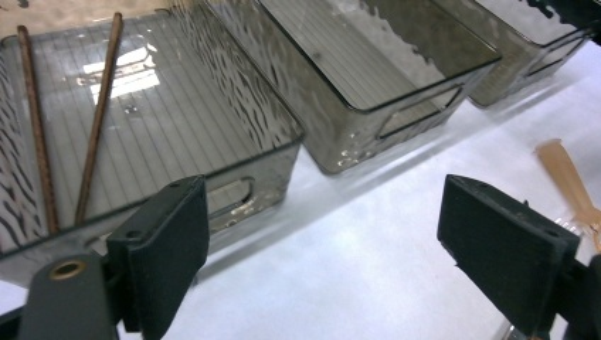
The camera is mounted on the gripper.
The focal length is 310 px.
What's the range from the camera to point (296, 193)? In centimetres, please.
23 cm
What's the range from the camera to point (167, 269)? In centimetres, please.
7 cm
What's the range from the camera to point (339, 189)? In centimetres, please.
24 cm
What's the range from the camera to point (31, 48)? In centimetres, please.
27 cm
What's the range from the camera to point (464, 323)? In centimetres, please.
20 cm
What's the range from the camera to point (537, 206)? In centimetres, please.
26 cm
